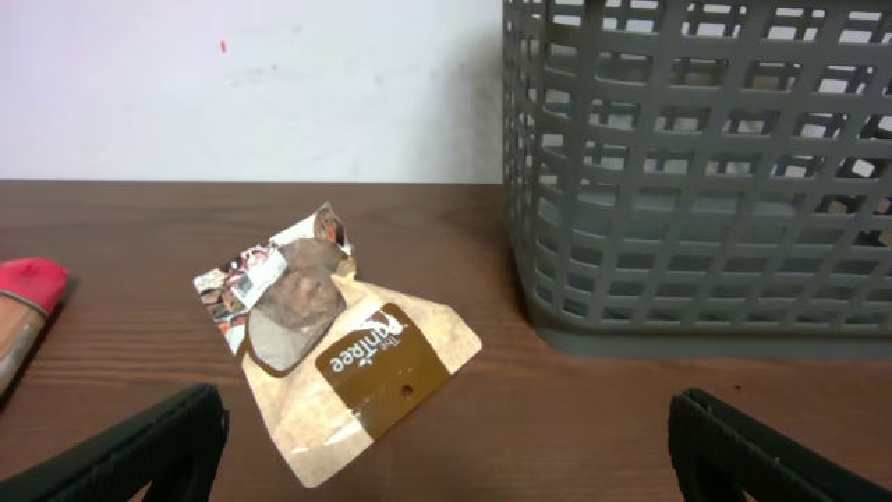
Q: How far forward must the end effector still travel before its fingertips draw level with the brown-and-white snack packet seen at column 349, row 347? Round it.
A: 7 inches
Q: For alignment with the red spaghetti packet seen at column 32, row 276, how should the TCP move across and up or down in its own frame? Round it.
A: 13 inches to the left and 4 inches down
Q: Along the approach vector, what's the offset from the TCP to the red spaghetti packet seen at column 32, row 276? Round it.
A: 9 inches
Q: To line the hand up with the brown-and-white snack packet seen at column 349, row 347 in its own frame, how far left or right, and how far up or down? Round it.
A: 3 inches to the left and 5 inches down
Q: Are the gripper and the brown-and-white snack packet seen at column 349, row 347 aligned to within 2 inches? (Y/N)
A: N
